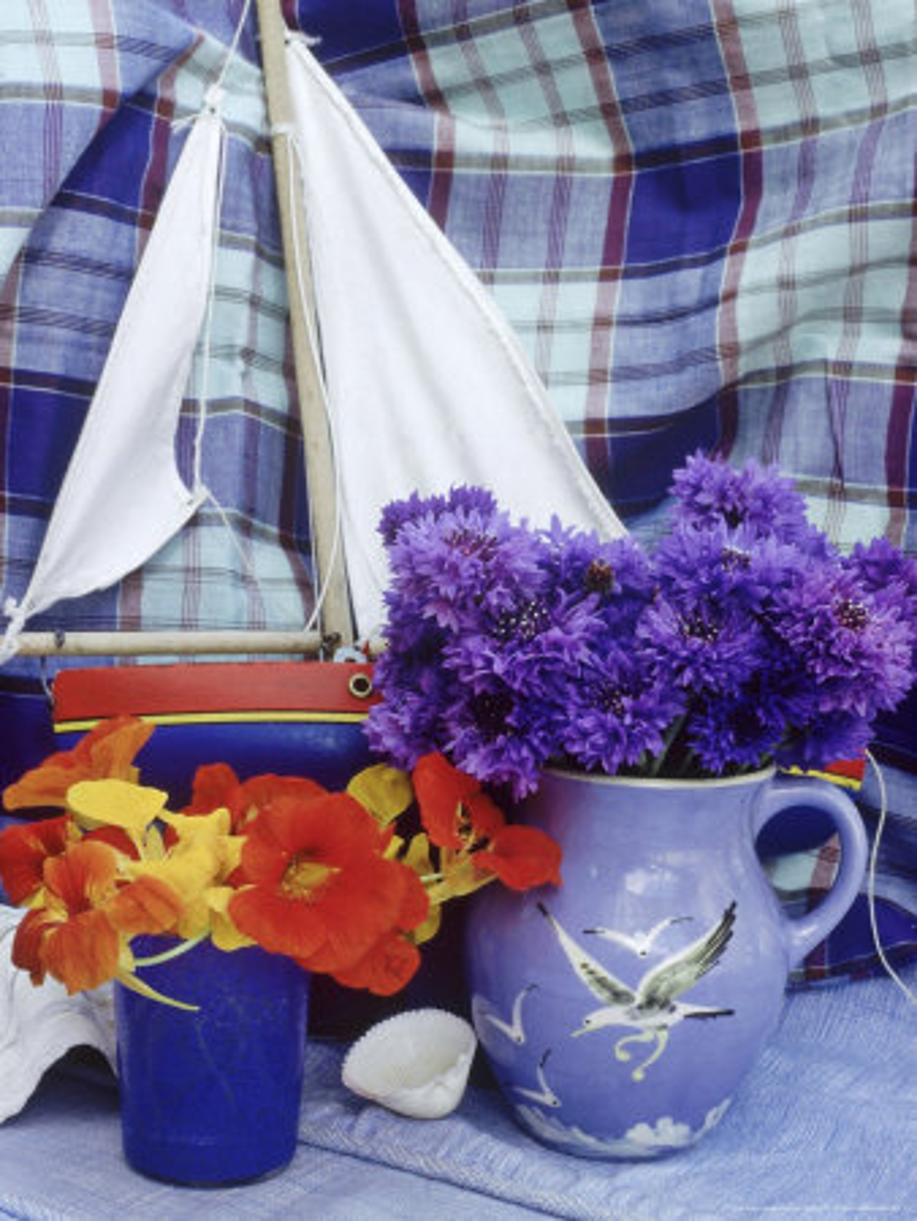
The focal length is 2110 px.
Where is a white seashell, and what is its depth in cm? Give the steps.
Position in the image: (413, 1062)
Endpoints: (343, 1078), (476, 1045)
Apparent span = √((476 - 343)² + (1078 - 1045)²) = 137 px
Real span ≈ 4.2 cm
Depth = focal length · real span / apparent span = 2110 · 4.2 / 137 = 64.7 cm
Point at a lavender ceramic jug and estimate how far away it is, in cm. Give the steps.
Position in the image: (644, 956)
Endpoints: (533, 1132), (761, 771)
Apparent span = √((761 - 533)² + (1132 - 771)²) = 427 px
Real span ≈ 12.2 cm
Depth = focal length · real span / apparent span = 2110 · 12.2 / 427 = 60.3 cm
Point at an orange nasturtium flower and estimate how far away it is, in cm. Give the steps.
Position in the image: (326, 888)
Endpoints: (256, 818), (411, 972)
Apparent span = √((411 - 256)² + (972 - 818)²) = 218 px
Real span ≈ 5.8 cm
Depth = focal length · real span / apparent span = 2110 · 5.8 / 218 = 56.1 cm
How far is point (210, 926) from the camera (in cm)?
57.0
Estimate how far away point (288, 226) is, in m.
0.838
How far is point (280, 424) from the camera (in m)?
0.856
